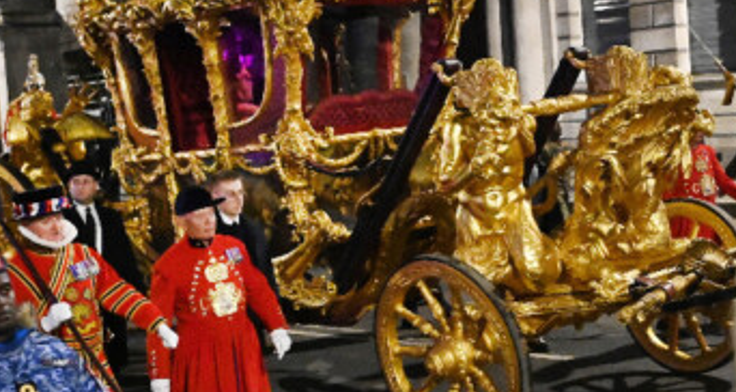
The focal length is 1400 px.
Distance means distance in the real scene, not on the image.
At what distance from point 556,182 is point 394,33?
3.74 meters

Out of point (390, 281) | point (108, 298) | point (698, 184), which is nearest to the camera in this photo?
point (108, 298)

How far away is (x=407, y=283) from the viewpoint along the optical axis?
7.62 meters

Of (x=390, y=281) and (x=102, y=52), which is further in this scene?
(x=102, y=52)

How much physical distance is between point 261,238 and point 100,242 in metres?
2.25

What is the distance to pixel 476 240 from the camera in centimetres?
755

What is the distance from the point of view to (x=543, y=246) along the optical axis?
756 centimetres

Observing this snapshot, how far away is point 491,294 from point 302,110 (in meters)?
3.14

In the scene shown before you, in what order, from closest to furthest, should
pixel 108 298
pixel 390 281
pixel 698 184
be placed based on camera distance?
pixel 108 298
pixel 390 281
pixel 698 184

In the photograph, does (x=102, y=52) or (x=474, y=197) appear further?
(x=102, y=52)

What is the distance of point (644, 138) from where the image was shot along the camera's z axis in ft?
24.3

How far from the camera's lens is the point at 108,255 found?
1108 centimetres

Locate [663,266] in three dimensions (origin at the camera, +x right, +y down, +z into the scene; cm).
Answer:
(162, 39, 756)

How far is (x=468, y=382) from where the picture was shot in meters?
7.37

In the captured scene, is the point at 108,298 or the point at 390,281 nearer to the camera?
the point at 108,298

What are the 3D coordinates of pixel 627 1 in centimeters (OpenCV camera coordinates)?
(441, -333, 2354)

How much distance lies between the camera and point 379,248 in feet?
28.3

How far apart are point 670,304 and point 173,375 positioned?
8.35 feet

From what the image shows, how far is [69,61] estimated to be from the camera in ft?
72.8

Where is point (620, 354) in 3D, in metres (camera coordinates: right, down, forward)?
(1.81, 1.14, 9.92)

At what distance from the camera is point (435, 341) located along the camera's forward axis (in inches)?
299

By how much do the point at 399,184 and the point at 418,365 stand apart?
237 cm

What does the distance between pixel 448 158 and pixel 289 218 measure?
2138 millimetres
